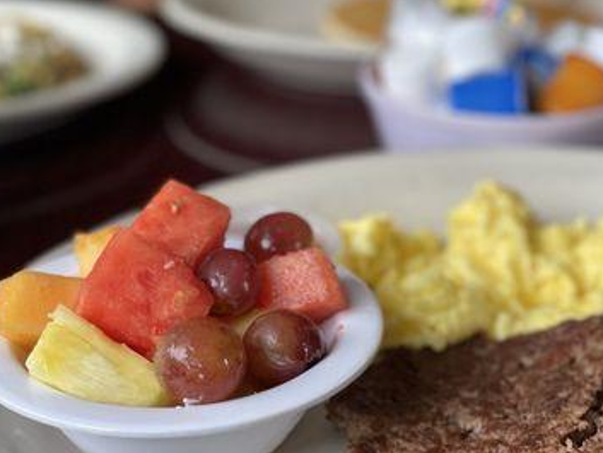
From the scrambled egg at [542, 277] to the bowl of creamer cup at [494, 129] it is 12.7 cm.
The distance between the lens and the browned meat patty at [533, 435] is 54.4 cm.
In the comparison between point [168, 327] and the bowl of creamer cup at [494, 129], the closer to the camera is point [168, 327].
